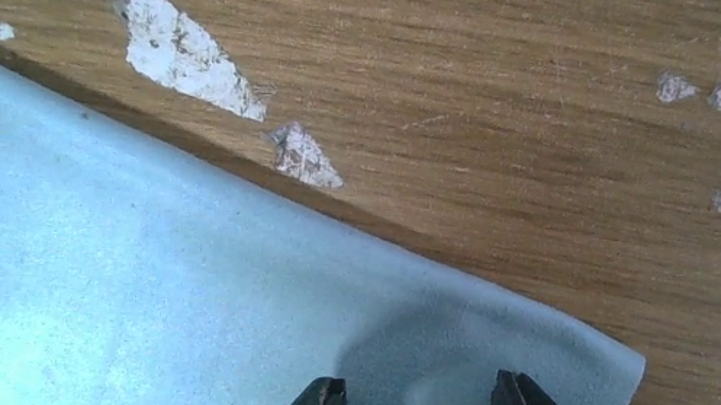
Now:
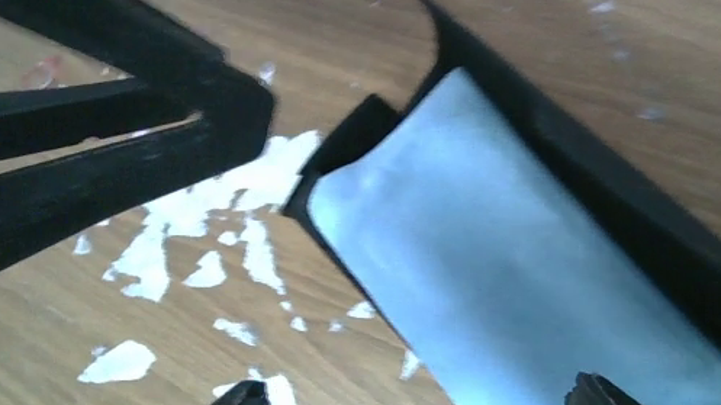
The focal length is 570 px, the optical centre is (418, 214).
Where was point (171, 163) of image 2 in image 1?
moved
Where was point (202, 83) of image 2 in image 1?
moved
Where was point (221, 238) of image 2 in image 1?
out of view
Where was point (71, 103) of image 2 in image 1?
moved
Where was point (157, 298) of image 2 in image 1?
out of view
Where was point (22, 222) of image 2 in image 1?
moved
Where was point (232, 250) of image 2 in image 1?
out of view
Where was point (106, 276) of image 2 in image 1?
out of view
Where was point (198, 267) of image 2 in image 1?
out of view
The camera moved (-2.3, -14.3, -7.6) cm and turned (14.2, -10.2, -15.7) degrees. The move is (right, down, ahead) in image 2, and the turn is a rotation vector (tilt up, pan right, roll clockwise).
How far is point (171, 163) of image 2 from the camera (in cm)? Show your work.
Same point in image 1: it moved, so can't triangulate
Depth ≈ 10.3 cm
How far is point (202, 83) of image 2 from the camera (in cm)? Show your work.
Same point in image 1: it moved, so can't triangulate
Depth ≈ 10.0 cm
